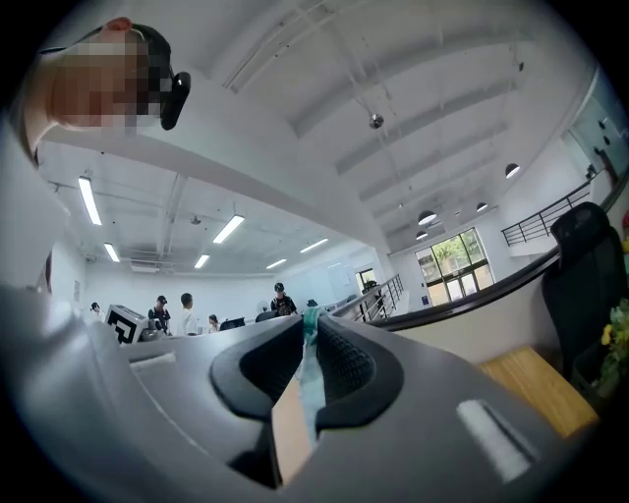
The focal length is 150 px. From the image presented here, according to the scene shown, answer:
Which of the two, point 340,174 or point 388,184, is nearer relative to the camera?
point 340,174

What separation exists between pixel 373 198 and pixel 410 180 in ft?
4.129

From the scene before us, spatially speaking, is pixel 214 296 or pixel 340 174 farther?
pixel 214 296

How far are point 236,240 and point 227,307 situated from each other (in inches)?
103.22

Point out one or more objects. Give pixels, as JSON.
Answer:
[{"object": "pouch", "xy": [308, 379]}]

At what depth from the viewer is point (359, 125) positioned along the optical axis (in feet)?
7.249

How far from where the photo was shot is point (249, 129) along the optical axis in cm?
122.9

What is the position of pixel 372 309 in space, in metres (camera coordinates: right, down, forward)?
(1.084, 1.190, 2.478)

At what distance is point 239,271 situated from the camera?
5.817m

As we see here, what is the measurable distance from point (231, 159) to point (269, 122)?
1.242m

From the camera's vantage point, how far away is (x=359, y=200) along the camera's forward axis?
4282 millimetres

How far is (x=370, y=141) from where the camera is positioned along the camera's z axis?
2.613 metres

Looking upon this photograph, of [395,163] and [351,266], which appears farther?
[351,266]

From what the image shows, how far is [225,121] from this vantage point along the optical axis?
98.4cm

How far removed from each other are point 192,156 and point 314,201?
1311mm

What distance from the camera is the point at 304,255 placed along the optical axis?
6.659m

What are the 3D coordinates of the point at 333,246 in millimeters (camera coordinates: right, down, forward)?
(831, 41, 6134)

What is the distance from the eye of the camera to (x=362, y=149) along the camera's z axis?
2784mm
